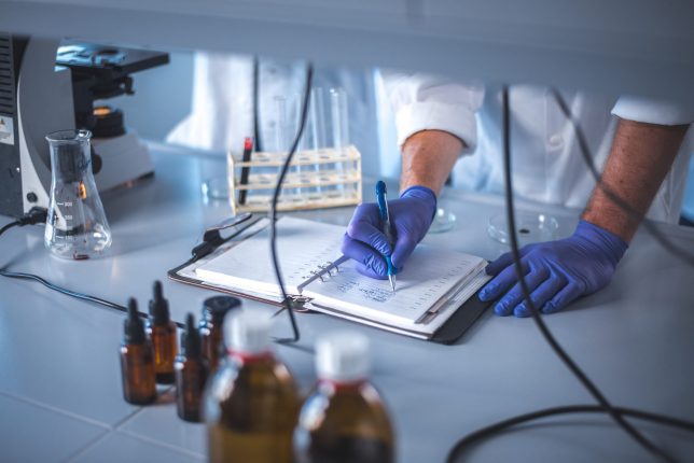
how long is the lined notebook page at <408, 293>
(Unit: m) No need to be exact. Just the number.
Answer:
0.2
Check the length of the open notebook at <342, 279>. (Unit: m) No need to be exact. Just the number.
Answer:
0.4
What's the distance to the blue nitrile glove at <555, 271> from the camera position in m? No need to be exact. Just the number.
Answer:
1.5
